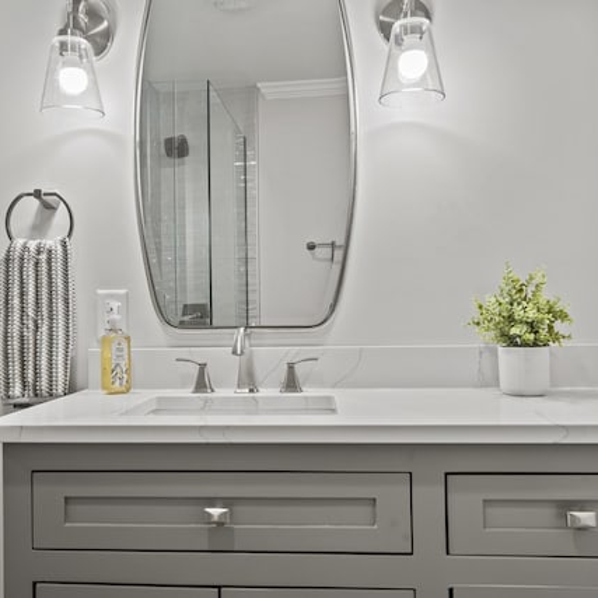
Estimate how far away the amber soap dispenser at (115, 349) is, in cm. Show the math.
Endpoints: (114, 303), (117, 394)
Actual size ≈ 21.1 cm
Size in the image = √((117 - 114)² + (394 - 303)²) = 91 px
Focal length ≈ 660 px
Distance from the camera = focal length × actual size / size in the image = 660 × 21.1 / 91 = 153.0 cm
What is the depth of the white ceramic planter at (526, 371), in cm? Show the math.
Endpoints: (498, 371), (550, 371)
Actual size ≈ 11.2 cm
Size in the image = 550 - 498 = 52 px
Distance from the camera = focal length × actual size / size in the image = 660 × 11.2 / 52 = 142.2 cm
